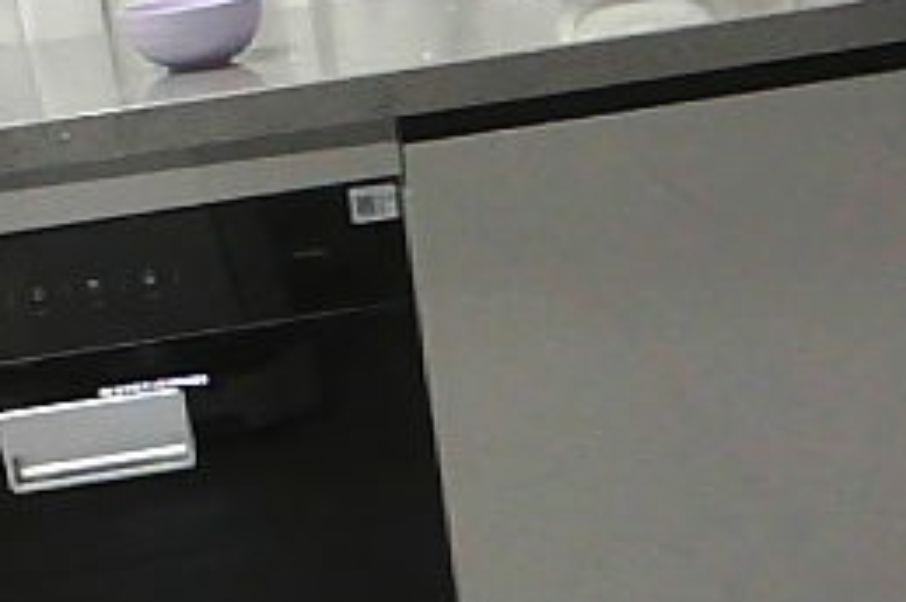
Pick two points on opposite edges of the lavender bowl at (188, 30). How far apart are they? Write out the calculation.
Physical span ~ 11.7 cm
Edges: (125, 37), (257, 24)
Apparent span = sqrt((257 - 125)**2 + (37 - 24)**2) = 133 px
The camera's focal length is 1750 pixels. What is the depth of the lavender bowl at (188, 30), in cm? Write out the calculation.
Depth = focal length * physical span / apparent span = 1750 * 11.7 / 133 = 153.9 cm
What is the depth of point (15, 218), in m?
1.447
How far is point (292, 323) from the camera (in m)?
1.503
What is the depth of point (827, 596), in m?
1.641
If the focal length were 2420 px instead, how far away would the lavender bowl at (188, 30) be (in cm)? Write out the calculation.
Depth = focal length * physical span / apparent span = 2420 * 11.7 / 133 = 212.9 cm
